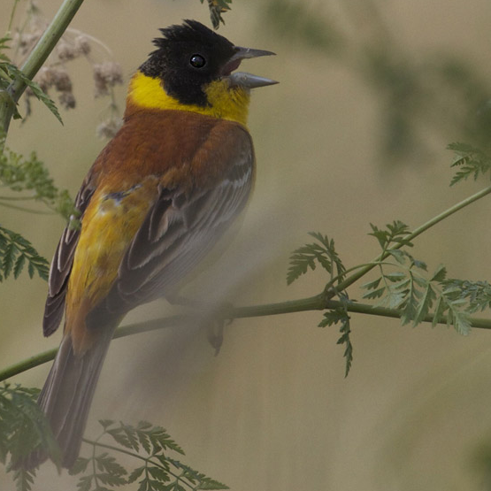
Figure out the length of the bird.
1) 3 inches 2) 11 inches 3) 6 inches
3)
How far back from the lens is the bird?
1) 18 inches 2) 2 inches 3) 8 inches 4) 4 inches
1)
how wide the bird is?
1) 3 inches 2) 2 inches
2)
